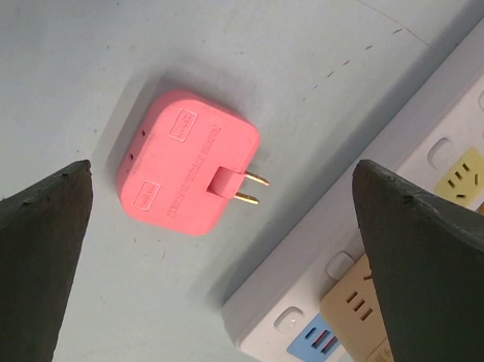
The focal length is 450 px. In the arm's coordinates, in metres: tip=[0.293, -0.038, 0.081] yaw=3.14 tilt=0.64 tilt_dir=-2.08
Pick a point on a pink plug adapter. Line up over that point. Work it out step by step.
Pink plug adapter: pixel (182, 174)
Spot straight below the gripper: (179, 120)
Offset right in the image ≈ 0.000 m
Offset up in the image ≈ -0.027 m
Image right, in the arm's axes = (cos(yaw), sin(yaw)) = (cos(3.14), sin(3.14)) = (-1.000, 0.002)
Image up, in the arm's axes = (-sin(yaw), cos(yaw)) = (-0.002, -1.000)
Move = offset right × image right + offset up × image up = 0.000 × (-1.000, 0.002) + (-0.027) × (-0.002, -1.000) = (0.000, 0.027) m
New position = tip + move = (0.293, -0.038) + (0.000, 0.027) = (0.293, -0.011) m
Distance to move = √(0.000² + 0.027²) = 0.027 m
Lined up before moving (within 0.02 m)? 0.027 ≥ 0.02, so no
